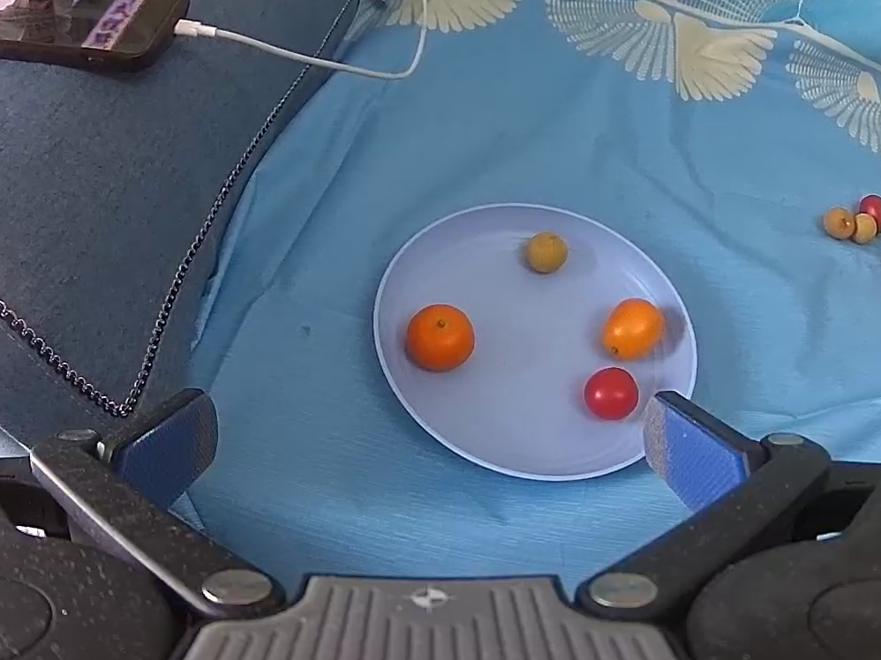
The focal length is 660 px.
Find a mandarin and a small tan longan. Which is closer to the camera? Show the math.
Mandarin: at (440, 337), depth ≈ 35.4 cm
Small tan longan: at (546, 253), depth ≈ 41.5 cm
Comparison: 35.4 < 41.5
Closer to the camera: mandarin
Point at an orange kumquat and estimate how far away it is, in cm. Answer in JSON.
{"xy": [632, 328], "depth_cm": 37.3}
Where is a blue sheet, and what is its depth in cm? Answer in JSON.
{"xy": [542, 143], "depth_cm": 51.0}
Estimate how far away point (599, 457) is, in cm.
33.3
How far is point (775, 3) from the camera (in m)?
0.624
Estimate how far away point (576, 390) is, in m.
0.366
